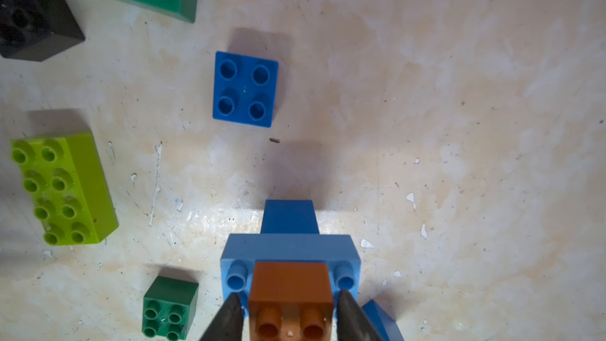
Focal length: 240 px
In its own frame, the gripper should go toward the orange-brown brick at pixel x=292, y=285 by 1 millimetre right and 11 millimetres up.
